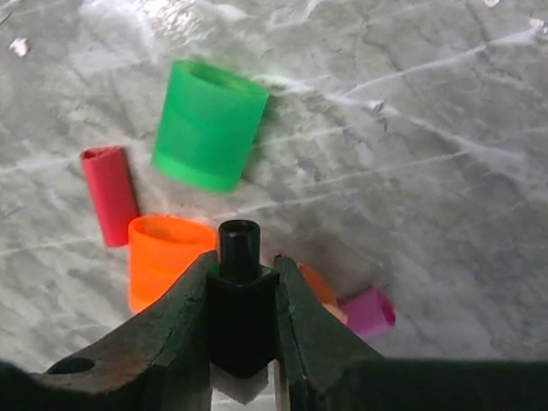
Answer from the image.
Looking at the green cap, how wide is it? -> 2.5 centimeters.
